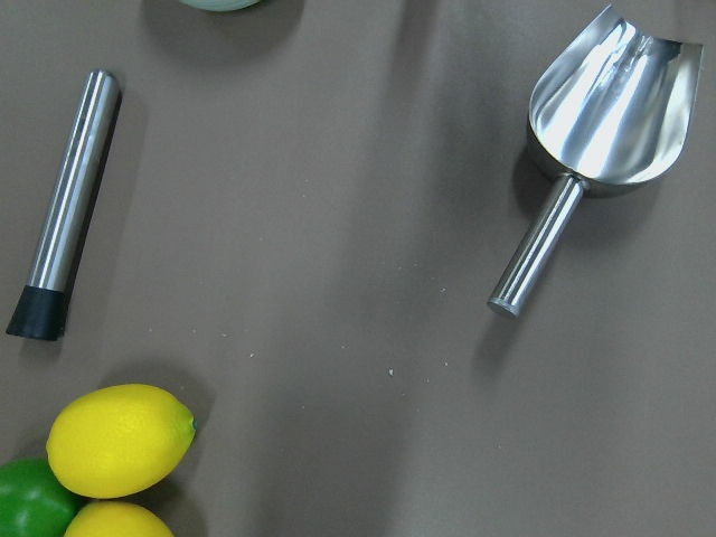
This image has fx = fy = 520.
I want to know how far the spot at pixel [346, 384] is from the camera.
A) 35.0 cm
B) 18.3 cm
A
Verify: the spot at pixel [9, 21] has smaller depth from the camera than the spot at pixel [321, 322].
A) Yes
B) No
B
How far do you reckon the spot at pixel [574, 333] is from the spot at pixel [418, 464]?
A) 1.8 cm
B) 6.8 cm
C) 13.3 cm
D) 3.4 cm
C
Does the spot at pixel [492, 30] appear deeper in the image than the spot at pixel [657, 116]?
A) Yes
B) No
A
